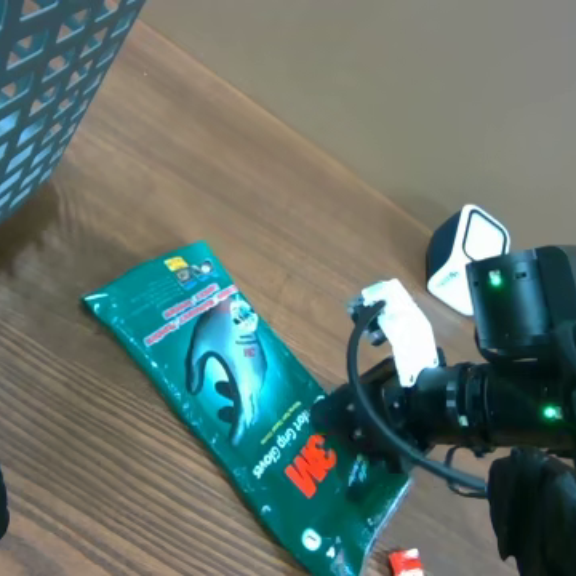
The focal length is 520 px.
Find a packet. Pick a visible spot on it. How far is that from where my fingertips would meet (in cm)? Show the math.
Where the fingertips would meet: pixel (251, 472), depth ≈ 9.5 cm
Packet: pixel (234, 384), depth ≈ 41.9 cm
Forward = object depth − fingertip depth = 41.9 − 9.5 = 32.4 cm
Right of the fingertips ≈ -1.7 cm
Down from the fingertips ≈ 4.4 cm
Distance = √(forward² + right² + down²) = √(32.4² + (-1.7)² + 4.4²) = 32.7 cm
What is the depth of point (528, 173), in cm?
71.5
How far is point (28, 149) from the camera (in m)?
0.33
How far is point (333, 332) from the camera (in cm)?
54.5
